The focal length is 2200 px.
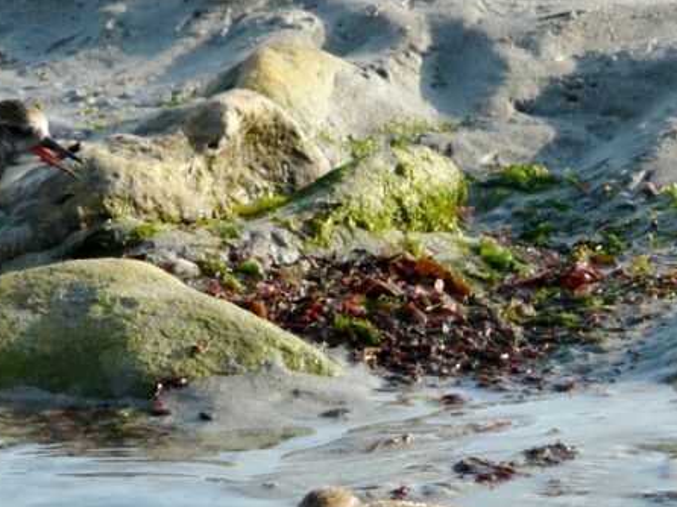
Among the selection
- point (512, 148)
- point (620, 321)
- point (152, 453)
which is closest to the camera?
point (152, 453)

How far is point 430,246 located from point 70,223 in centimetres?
182

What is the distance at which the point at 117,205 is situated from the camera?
10830 mm

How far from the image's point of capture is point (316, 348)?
389 inches

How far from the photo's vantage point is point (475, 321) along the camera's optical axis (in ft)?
34.0

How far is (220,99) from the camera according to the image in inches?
445

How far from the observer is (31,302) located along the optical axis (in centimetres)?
967

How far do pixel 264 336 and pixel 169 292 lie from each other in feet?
1.60

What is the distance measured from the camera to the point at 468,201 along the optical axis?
1199 cm

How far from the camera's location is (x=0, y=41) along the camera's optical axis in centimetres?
1458

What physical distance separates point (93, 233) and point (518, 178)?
259cm

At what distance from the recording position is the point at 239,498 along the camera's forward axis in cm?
818

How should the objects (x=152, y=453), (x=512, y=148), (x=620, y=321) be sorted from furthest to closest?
(x=512, y=148)
(x=620, y=321)
(x=152, y=453)

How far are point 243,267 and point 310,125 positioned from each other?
1668 mm

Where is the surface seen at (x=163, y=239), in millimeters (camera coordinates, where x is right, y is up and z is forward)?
(-856, 71, 10740)

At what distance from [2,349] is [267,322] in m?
1.20

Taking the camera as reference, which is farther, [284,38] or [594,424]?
[284,38]

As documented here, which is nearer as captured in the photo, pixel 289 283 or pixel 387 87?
pixel 289 283

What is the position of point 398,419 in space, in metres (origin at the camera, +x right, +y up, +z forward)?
(0.25, -0.69, 9.20)

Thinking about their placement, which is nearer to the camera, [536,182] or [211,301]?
[211,301]

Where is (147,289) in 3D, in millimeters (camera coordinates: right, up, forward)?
(-842, -157, 9707)

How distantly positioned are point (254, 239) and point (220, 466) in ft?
8.32
